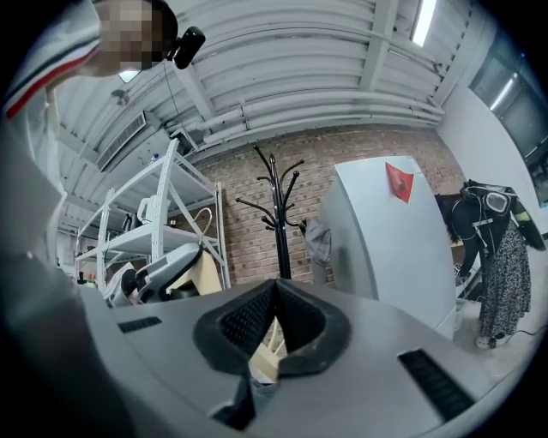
Query: Camera-to-spot at (306, 292) range?
[a] 18 centimeters [b] 8 centimeters [c] 2 centimeters [d] 4 centimeters
Result: [b] 8 centimeters
Query: Camera-to-spot at (239, 301) range?
[a] 14 centimeters [b] 7 centimeters
Result: [b] 7 centimeters
Query: Camera-to-spot at (221, 305) range?
[a] 6 centimeters [b] 1 centimeter [c] 3 centimeters [d] 14 centimeters
Result: [a] 6 centimeters
Query: Camera-to-spot at (356, 112) range?
[a] 115 centimeters [b] 228 centimeters
Result: [a] 115 centimeters
Query: Camera-to-spot at (388, 288) range?
[a] 23 centimeters [b] 34 centimeters [c] 49 centimeters
Result: [b] 34 centimeters
Query: Camera-to-spot at (267, 188) range?
[a] 232 centimeters [b] 121 centimeters
Result: [b] 121 centimeters
Query: Report the point-to-point distance between the spot at (388, 288) and the spot at (306, 292).
[a] 83 centimeters [b] 50 centimeters [c] 18 centimeters [d] 30 centimeters
Result: [b] 50 centimeters
Query: Let me know the depth of the spot at (228, 129).
[a] 71 centimeters [b] 44 centimeters [c] 116 centimeters
Result: [c] 116 centimeters
